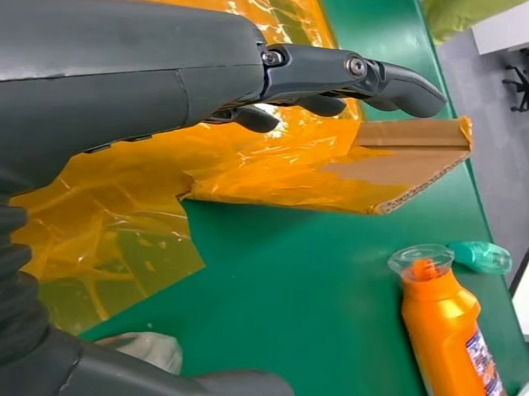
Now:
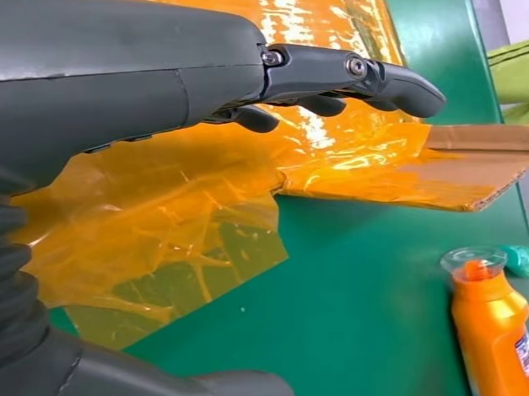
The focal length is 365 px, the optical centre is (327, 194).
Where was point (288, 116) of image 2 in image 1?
hidden
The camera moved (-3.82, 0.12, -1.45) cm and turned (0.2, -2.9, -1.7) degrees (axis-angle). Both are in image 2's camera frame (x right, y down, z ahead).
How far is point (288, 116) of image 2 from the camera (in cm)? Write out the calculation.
Same point in image 1: hidden, so can't triangulate
Depth ≈ 22.5 cm
